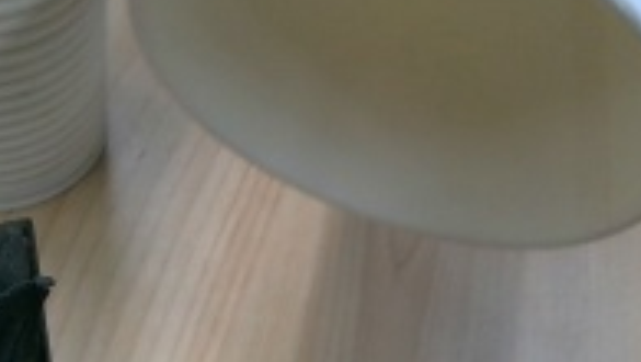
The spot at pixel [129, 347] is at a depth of 20 centimeters.
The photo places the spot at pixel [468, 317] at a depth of 24 centimeters.
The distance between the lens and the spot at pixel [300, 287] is 23 centimeters.
